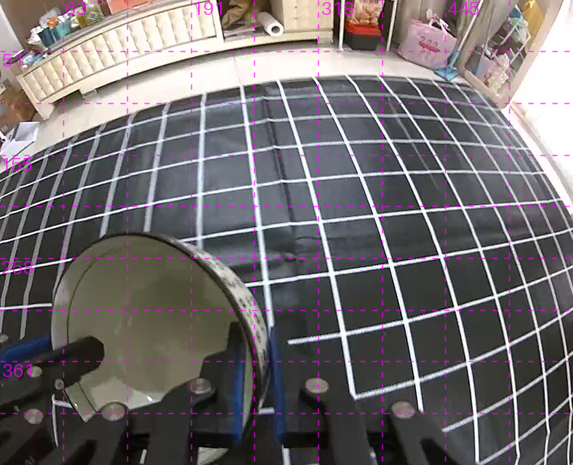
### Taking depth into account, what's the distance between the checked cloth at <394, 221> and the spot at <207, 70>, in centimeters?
132.3 centimetres

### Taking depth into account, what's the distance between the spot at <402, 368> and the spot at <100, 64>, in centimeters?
167.7 centimetres

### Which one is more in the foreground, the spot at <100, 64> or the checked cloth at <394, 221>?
the checked cloth at <394, 221>

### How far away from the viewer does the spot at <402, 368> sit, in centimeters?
18.1 centimetres

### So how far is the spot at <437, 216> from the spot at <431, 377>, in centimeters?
14.7 centimetres

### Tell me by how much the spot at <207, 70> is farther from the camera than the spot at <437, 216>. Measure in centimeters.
94.4 centimetres

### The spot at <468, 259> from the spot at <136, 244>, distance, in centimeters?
26.3 centimetres

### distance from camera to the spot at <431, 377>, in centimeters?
17.7 centimetres

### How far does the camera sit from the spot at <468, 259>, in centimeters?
22.5 centimetres

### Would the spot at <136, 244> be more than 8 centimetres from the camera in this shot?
yes

